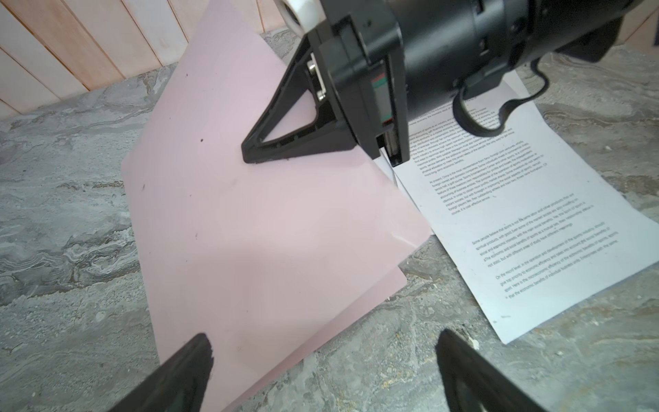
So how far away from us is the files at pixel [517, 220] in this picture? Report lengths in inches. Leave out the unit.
10.5
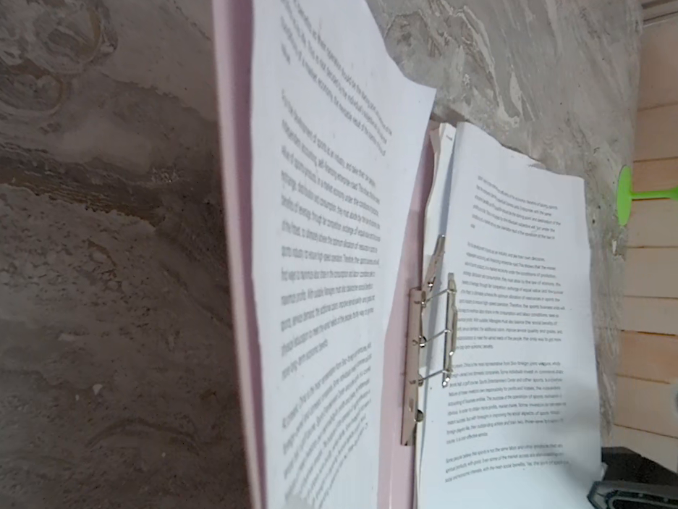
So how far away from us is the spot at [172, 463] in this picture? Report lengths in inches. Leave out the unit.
7.6
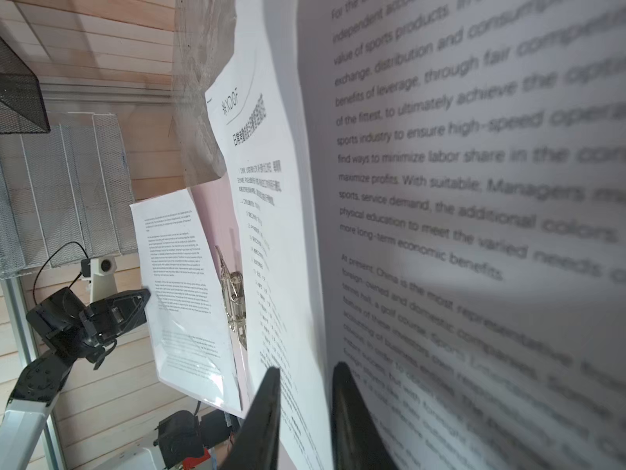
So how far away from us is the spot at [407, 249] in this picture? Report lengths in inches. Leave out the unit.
3.4
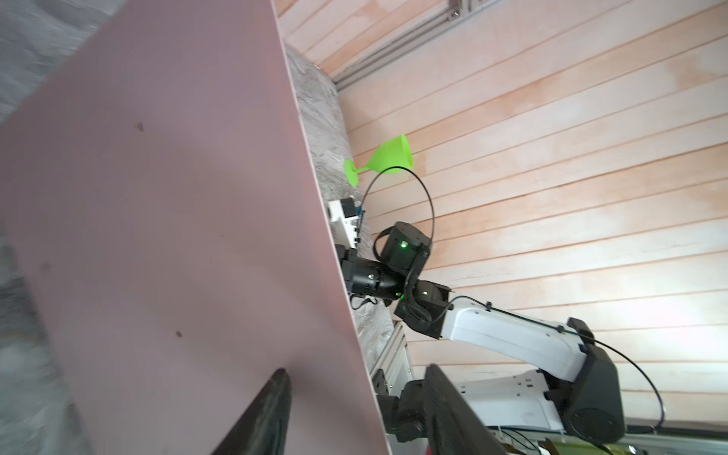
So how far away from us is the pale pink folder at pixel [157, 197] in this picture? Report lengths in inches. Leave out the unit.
4.3
